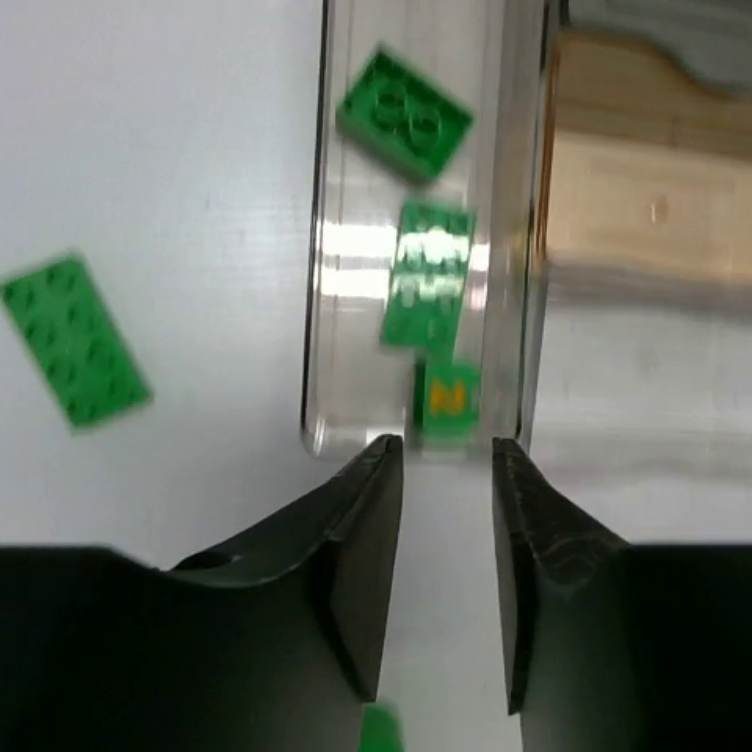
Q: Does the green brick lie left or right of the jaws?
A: Left.
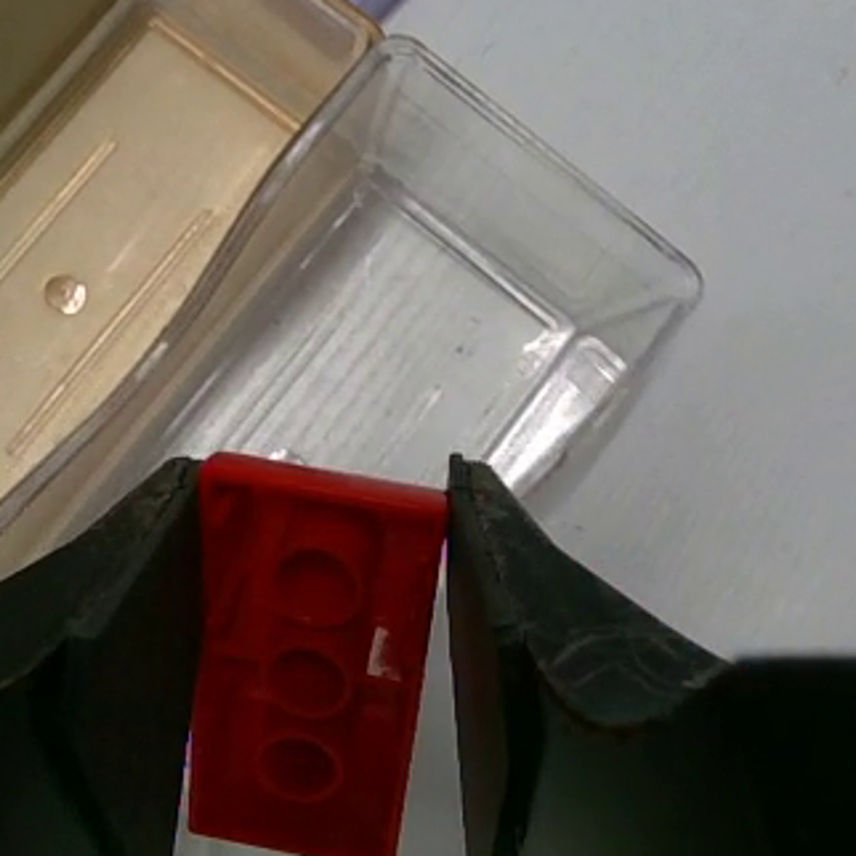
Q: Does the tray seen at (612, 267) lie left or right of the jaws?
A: Right.
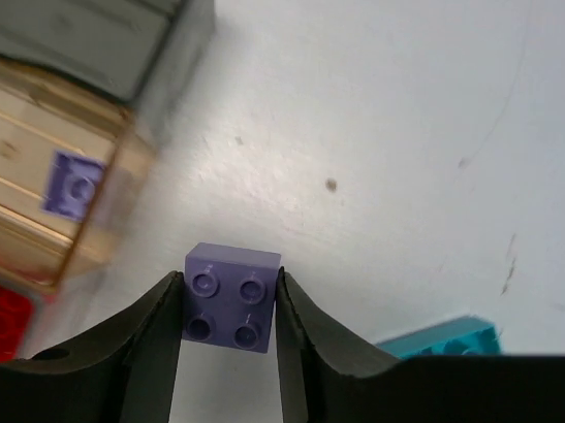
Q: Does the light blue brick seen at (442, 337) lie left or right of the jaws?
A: Right.
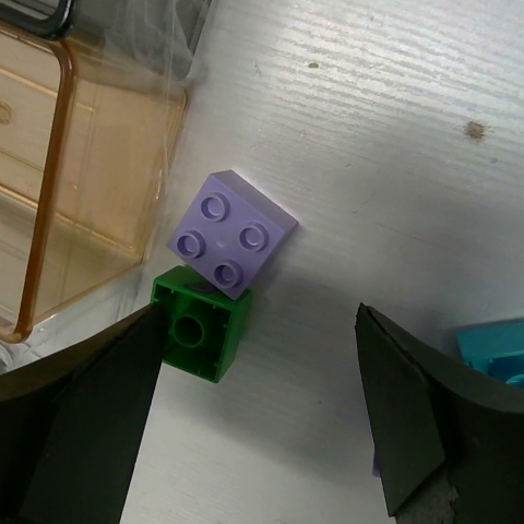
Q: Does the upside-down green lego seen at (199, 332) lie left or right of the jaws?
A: Left.
